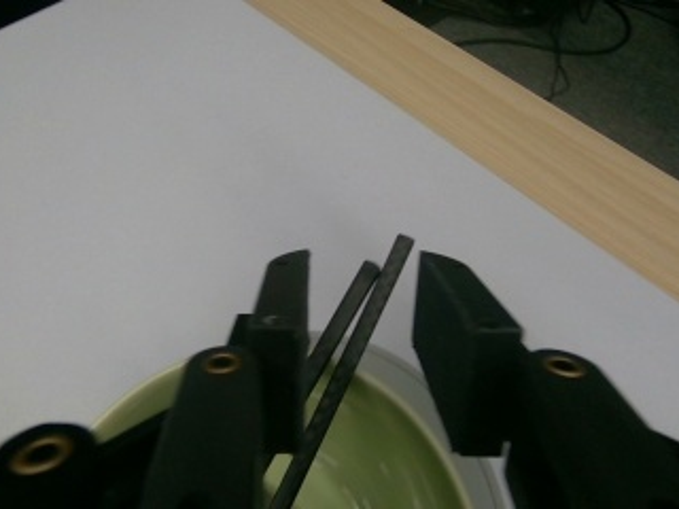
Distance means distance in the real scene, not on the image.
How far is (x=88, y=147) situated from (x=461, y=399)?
0.28 meters

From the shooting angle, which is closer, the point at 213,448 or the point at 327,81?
the point at 213,448

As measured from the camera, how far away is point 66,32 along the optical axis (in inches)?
12.74

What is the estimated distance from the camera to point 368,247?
0.24 meters

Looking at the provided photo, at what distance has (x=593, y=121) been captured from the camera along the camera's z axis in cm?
119.8

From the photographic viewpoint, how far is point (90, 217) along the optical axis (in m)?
0.25

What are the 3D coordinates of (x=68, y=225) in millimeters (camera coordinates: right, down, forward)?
(-148, -16, 245)

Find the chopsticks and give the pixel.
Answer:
(366, 319)

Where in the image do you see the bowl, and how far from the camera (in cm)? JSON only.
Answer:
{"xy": [378, 457], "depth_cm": 15.8}

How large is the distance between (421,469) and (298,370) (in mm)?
89

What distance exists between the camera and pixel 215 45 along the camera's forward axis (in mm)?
319

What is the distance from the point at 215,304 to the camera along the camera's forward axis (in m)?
0.23

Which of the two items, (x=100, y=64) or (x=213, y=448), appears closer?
(x=213, y=448)

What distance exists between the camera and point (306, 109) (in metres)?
0.29

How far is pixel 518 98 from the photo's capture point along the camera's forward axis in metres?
0.33

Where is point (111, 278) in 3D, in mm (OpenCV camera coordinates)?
(-117, 13, 231)

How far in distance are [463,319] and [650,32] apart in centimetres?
169.9

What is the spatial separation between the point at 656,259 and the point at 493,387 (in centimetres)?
24.9

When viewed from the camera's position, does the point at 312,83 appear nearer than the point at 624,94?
Yes
